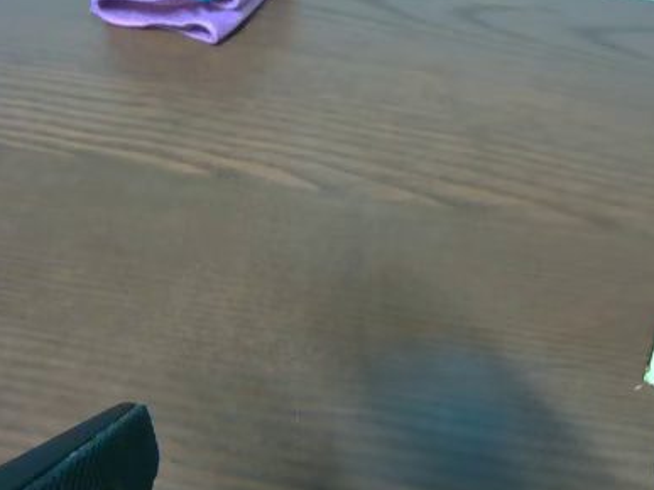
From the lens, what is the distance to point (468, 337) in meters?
0.257

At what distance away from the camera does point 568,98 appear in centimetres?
39.7

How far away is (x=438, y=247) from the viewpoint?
0.964 feet

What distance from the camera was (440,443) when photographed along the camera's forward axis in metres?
0.222

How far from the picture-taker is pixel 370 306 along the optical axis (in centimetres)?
26.7

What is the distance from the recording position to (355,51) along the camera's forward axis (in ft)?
1.389

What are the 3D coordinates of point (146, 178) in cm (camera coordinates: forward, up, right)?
(32.0, 3.7, -9.9)

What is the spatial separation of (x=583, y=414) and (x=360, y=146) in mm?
203

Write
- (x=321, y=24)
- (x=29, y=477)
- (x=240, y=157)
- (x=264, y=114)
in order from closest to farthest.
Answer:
(x=29, y=477) → (x=240, y=157) → (x=264, y=114) → (x=321, y=24)

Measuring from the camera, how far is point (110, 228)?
29.5 centimetres

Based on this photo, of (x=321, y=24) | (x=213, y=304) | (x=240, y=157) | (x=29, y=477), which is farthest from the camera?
(x=321, y=24)

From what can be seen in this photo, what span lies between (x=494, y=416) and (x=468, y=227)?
4.43 inches

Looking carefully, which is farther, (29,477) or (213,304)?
(213,304)

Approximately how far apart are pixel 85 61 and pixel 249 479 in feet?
1.012

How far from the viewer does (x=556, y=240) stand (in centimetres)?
29.9

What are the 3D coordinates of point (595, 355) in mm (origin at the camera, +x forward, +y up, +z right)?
(250, -54, 130)

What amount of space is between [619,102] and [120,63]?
1.198 ft

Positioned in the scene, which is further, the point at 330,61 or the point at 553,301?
the point at 330,61

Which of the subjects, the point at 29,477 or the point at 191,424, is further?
the point at 191,424

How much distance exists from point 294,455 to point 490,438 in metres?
0.081

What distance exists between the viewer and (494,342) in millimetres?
255

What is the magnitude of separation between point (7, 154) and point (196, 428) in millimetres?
202

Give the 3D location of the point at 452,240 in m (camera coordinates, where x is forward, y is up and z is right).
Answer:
(0.297, 0.002, 0.069)
